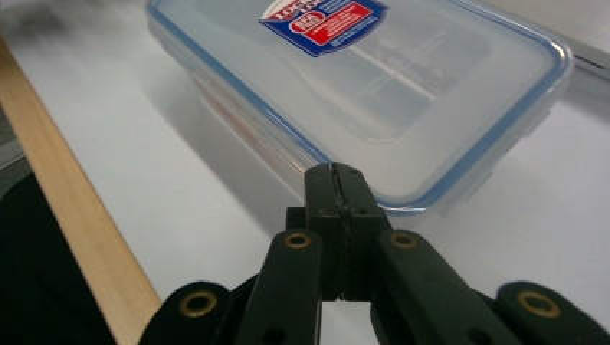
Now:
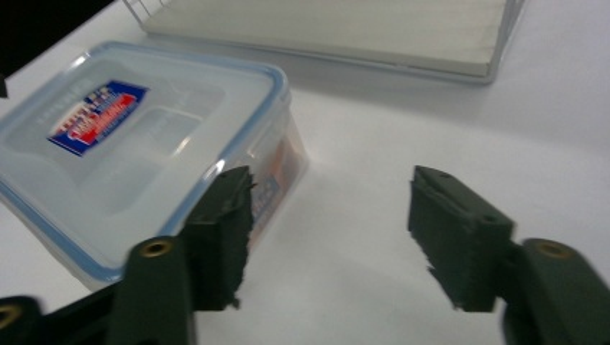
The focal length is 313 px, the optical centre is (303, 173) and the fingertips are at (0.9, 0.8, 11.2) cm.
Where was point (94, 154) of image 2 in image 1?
[331, 59]
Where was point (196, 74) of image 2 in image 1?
[449, 11]
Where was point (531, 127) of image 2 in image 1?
out of view
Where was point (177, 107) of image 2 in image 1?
[433, 40]
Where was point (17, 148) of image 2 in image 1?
[216, 20]
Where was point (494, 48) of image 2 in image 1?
out of view
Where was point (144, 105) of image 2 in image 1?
[385, 25]
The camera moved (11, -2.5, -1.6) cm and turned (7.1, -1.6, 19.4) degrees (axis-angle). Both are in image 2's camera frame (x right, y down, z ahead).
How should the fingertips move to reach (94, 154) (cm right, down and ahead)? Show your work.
Match in image 1: (331, 59)
Lens distortion: small
Corrected for the turn = (331, 59) rotated by (-7.1, 1.6, -19.4) degrees = (307, 96)
Parallax in x = 307 − 94 = 213 px
Pixels from centre = 307 − 303 = 4 px
Depth = (focal length × move right − pixels from centre × move ahead) ÷ parallax = (313 × 11 − 4 × (-1.6)) ÷ 213 = (3443 − (-6.4)) ÷ 213 = 3449.4 ÷ 213 = 16.2 cm
Right of the camera = (x − centre x) × depth ÷ focal length = (94 − 303) × 16.2 ÷ 313 = -10.8 cm
Down from the camera = (y − centre y) × depth ÷ focal length = (154 − 173) × 16.2 ÷ 313 = -1.0 cm
Offset = (right, down, depth) − fingertips = (-10.8, -1.0, 16.2) − (0.9, 0.8, 11.2) = (-11.7, -1.8, 5.0) cm
Between the fingers? no
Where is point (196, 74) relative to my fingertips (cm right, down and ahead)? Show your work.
Match in image 1: (449, 11)
Lens distortion: small
Corrected for the turn = (449, 11) rotated by (-7.1, 1.6, -19.4) degrees = (397, 18)
Parallax in x = 397 − 196 = 201 px
Pixels from centre = 397 − 303 = 94 px
Depth = (focal length × move right − pixels from centre × move ahead) ÷ parallax = (313 × 11 − 94 × (-1.6)) ÷ 201 = (3443 − (-150.4)) ÷ 201 = 3593.4 ÷ 201 = 17.9 cm
Right of the camera = (x − centre x) × depth ÷ focal length = (196 − 303) × 17.9 ÷ 313 = -6.1 cm
Down from the camera = (y − centre y) × depth ÷ focal length = (74 − 173) × 17.9 ÷ 313 = -5.7 cm
Offset = (right, down, depth) − fingertips = (-6.1, -5.7, 17.9) − (0.9, 0.8, 11.2) = (-7.0, -6.5, 6.7) cm
Between the fingers? no
